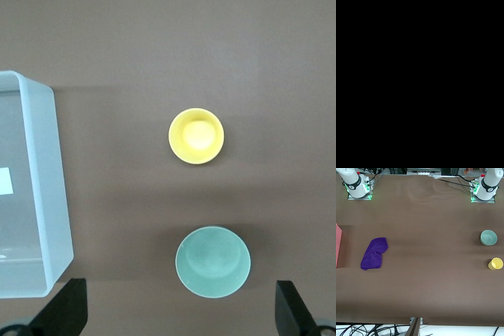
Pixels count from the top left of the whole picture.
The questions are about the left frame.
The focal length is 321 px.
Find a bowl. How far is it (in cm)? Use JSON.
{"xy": [212, 262], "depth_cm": 54.8}
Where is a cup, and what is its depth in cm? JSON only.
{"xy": [196, 136], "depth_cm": 51.4}
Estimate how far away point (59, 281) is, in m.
0.574
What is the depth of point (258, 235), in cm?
54.9
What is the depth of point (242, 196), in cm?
53.9
